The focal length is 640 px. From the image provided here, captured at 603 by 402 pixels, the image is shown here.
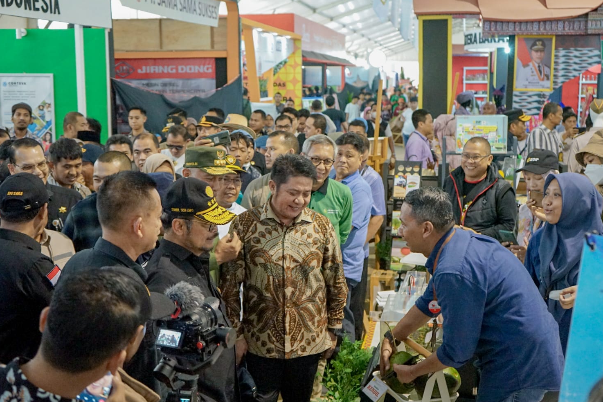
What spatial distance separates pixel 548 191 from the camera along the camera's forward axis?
3076mm

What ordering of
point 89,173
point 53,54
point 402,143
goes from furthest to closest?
point 402,143 > point 53,54 > point 89,173

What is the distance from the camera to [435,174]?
7455 mm

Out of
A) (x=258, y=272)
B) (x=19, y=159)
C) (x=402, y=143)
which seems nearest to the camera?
(x=258, y=272)

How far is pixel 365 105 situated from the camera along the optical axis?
19.7 meters

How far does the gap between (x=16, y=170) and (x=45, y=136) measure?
4093 mm

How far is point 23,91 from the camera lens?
25.9ft

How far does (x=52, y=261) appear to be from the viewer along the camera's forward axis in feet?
7.96

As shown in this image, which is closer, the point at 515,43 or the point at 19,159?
the point at 19,159

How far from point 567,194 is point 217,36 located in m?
8.95

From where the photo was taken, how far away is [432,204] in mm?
2550

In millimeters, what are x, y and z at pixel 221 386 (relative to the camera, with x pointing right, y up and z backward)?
(-294, -682, -2371)

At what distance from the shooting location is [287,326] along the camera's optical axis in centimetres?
299

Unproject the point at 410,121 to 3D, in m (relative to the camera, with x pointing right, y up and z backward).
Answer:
(2.08, 1.52, -12.34)

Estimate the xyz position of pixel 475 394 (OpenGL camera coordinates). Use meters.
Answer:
(0.96, -1.07, -3.58)

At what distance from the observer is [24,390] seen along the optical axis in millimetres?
1380

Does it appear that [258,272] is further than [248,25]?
No

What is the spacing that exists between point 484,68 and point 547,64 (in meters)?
19.7

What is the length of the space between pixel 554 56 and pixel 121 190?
1211 centimetres

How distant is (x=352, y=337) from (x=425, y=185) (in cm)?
288

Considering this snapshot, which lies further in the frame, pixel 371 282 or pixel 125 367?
pixel 371 282

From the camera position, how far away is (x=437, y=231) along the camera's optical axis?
2555mm

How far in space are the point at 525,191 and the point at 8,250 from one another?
5008 mm
